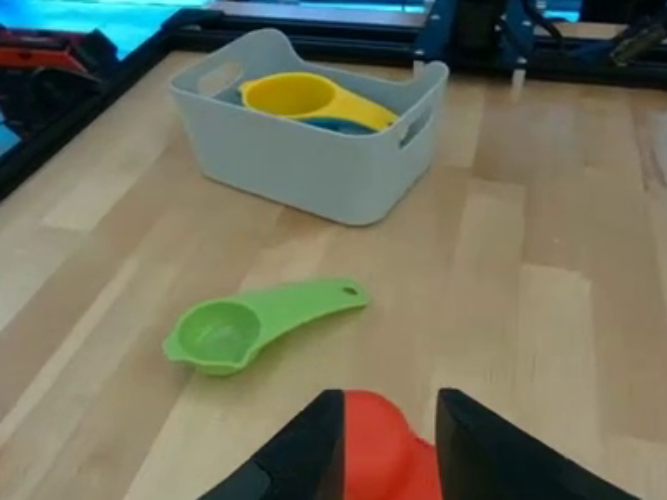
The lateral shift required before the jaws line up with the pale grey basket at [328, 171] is 0.017 meters to the left.
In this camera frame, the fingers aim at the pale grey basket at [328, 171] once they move up.
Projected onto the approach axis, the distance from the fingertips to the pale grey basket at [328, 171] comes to 0.312 meters.
